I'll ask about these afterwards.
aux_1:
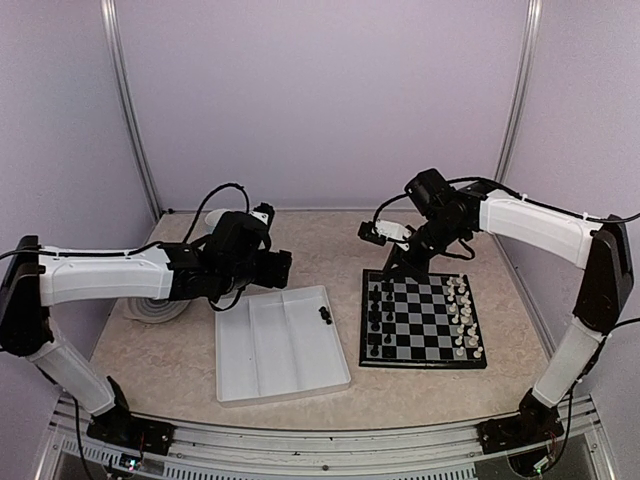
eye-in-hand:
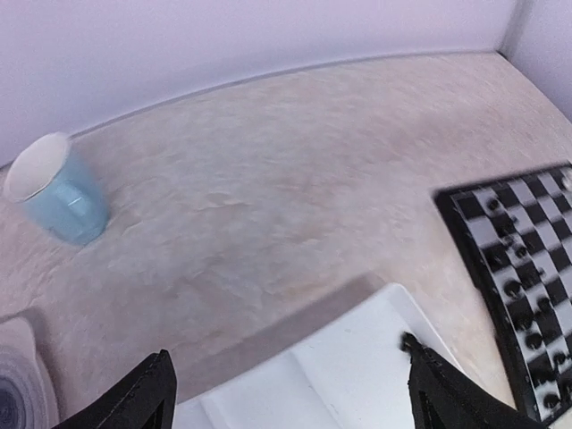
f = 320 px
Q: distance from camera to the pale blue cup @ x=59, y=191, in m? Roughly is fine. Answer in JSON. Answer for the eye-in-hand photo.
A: {"answer_m": 0.23}
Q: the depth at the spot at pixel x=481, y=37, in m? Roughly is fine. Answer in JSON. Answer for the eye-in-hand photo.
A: {"answer_m": 0.55}
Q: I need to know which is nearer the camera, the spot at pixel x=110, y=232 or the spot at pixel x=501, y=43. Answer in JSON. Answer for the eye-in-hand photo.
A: {"answer": "spot at pixel x=110, y=232"}
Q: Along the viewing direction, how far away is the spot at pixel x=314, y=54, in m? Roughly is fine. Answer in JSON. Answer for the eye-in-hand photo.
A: {"answer_m": 0.49}
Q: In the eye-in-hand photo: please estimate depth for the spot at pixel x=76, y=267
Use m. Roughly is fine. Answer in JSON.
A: {"answer_m": 0.30}
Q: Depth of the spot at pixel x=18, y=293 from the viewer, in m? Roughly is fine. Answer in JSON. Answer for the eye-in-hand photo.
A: {"answer_m": 0.28}
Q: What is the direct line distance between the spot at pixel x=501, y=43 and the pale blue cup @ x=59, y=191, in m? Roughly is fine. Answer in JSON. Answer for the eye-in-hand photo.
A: {"answer_m": 0.89}
